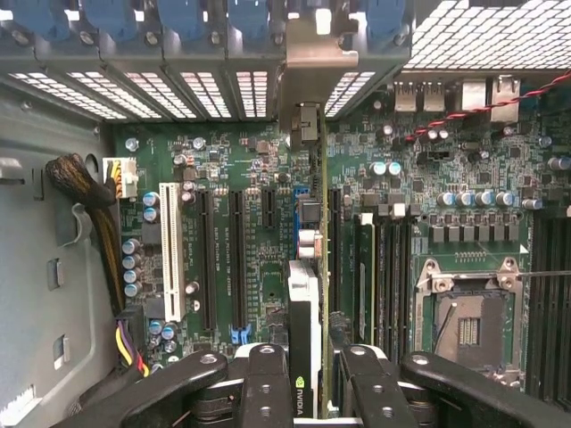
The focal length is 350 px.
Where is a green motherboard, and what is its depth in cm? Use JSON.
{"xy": [249, 178], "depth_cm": 22.6}
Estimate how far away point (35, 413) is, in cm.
15.0
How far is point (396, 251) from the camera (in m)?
0.232
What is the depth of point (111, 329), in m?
0.224
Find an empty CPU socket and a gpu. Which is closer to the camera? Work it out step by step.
Empty CPU socket: pixel (468, 321), depth ~ 24.0 cm
Gpu: pixel (303, 311), depth ~ 13.0 cm
Depths: 13.0 < 24.0
Closer to the camera: gpu
